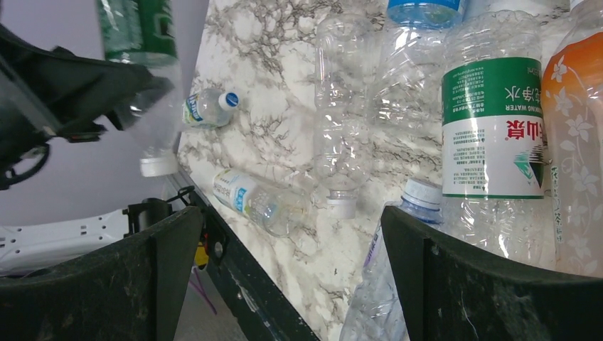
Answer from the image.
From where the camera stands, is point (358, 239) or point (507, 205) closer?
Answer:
point (507, 205)
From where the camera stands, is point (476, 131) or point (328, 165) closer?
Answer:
point (476, 131)
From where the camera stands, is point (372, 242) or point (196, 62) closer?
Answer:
point (372, 242)
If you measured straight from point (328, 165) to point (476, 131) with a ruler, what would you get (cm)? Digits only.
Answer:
20.5
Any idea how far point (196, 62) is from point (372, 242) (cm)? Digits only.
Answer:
66.8
